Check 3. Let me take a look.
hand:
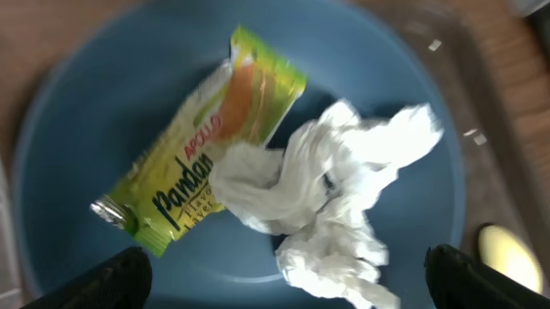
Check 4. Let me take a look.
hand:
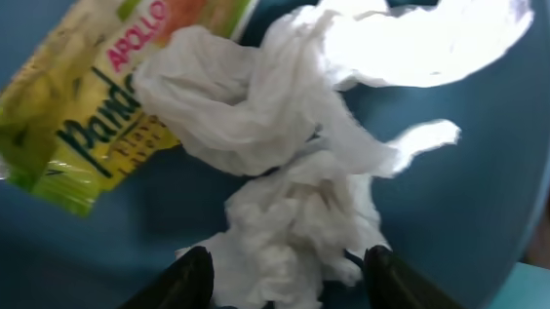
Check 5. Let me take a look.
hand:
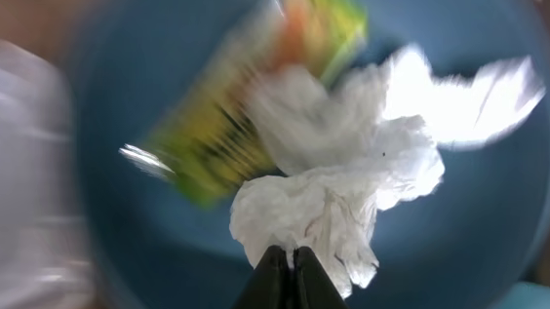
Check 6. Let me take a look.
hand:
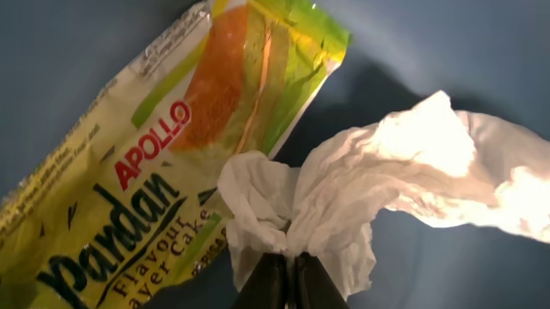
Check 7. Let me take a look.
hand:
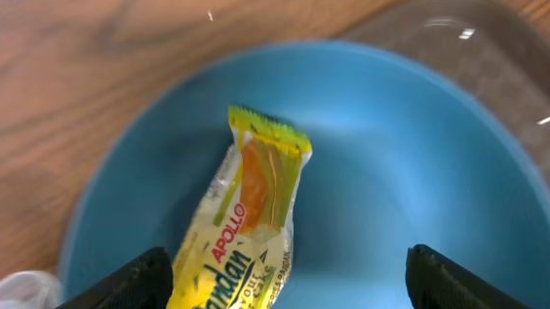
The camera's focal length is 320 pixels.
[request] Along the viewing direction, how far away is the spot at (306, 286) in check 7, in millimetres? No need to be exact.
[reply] The camera is 166 mm from the spot at (306, 286) in check 7.
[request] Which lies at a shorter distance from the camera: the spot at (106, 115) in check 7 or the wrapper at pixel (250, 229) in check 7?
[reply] That would be the wrapper at pixel (250, 229) in check 7.
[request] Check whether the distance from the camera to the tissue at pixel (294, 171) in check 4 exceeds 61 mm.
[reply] Yes.
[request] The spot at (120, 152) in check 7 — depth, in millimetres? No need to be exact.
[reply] About 149 mm from the camera.
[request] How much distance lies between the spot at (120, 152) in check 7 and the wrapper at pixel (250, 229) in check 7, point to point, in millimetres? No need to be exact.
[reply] Straight line: 72 mm.
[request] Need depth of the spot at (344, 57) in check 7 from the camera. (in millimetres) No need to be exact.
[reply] Maybe 148 mm.
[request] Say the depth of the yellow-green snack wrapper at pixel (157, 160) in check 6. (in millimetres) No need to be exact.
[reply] It's roughly 95 mm from the lens.
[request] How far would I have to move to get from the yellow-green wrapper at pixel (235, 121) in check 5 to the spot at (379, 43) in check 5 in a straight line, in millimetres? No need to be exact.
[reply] Close to 83 mm.
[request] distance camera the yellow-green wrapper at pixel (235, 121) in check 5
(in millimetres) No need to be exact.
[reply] Estimated at 155 mm.
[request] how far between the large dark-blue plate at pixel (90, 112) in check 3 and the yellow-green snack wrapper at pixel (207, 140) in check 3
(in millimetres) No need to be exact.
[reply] They're about 58 mm apart.
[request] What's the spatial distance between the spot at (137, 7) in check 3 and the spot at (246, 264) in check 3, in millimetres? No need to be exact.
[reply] 147 mm or so.
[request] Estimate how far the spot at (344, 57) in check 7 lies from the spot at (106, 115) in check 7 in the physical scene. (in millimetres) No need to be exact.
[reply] Straight line: 161 mm.
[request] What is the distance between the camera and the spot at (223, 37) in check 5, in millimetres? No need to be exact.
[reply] The spot at (223, 37) in check 5 sits about 164 mm away.
